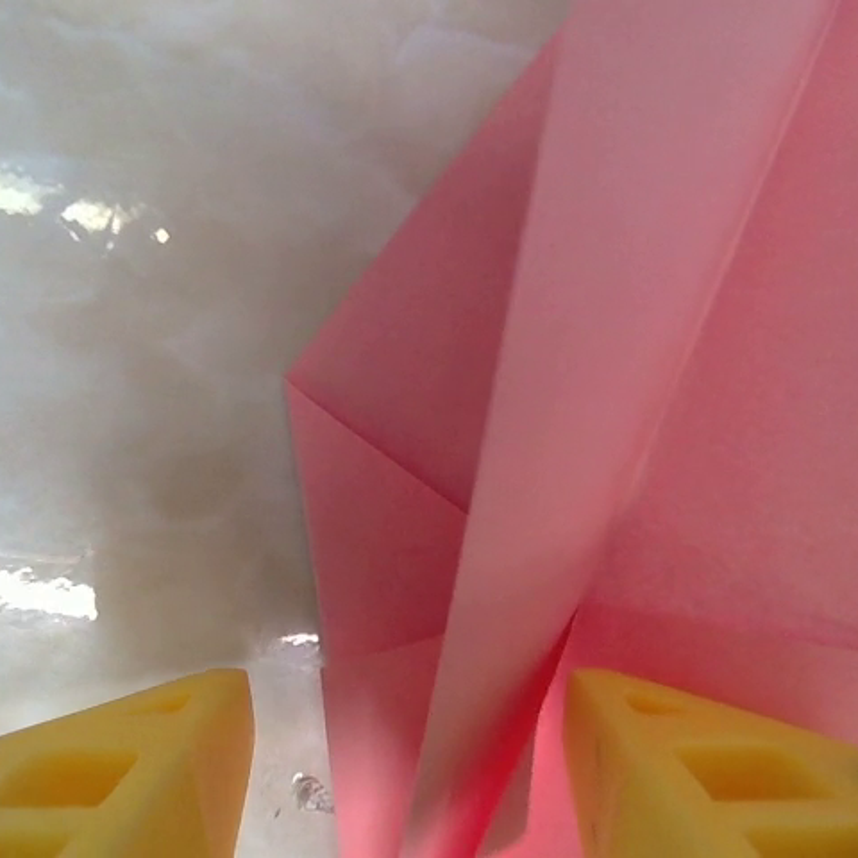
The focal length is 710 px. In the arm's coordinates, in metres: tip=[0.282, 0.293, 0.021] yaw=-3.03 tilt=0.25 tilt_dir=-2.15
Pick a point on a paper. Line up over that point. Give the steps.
Paper: at (665, 338)
Spot straight below the gripper: (398, 655)
Gap right in the image ~ 0.040 m
Gap up in the image ~ 0.046 m
Image right, in the arm's axes = (cos(yaw), sin(yaw)) = (cos(-3.03), sin(-3.03)) = (-0.994, -0.111)
Image up, in the arm's axes = (-sin(yaw), cos(yaw)) = (0.111, -0.994)
Move = gap right * image right + gap up * image up = 0.040 * (-0.994, -0.111) + 0.046 * (0.111, -0.994) = (-0.035, -0.050) m
Target = tip + move = (0.282, 0.293) + (-0.035, -0.050) = (0.247, 0.243) m
Length of the move = sqrt((-0.035)**2 + (-0.050)**2) = 0.061 m
Lined up before moving (within 0.02 m)? 0.061 >= 0.02, so no
